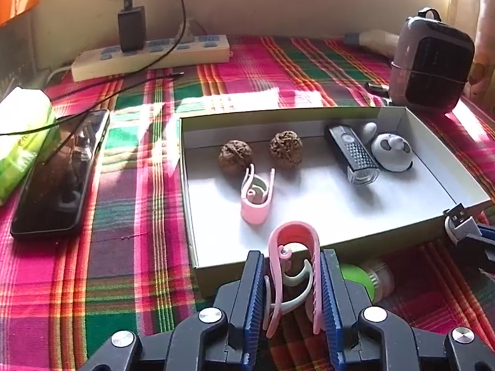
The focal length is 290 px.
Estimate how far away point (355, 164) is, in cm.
23.6
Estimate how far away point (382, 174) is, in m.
0.266
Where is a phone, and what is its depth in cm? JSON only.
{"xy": [53, 199], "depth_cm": 18.1}
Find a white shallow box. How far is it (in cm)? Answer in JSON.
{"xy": [397, 212], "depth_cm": 23.5}
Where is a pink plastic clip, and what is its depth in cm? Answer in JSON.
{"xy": [255, 193], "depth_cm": 21.4}
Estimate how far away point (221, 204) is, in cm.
21.4
